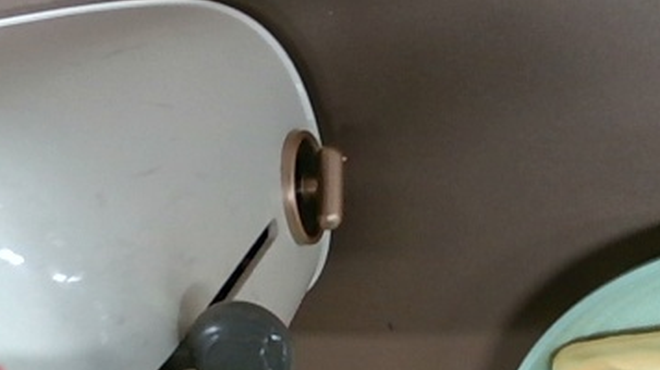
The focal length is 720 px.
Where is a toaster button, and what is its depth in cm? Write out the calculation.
Location: (239, 348)
Edge pixels: (183, 340), (290, 347)
Span in the image = √((290 - 183)² + (347 - 340)²) = 107 px
True span ≈ 2.4 cm
Depth = focal length · true span / span in the image = 720 · 2.4 / 107 = 16.1 cm
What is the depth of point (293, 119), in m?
0.25
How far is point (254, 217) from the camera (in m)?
0.21
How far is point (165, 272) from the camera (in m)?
0.16
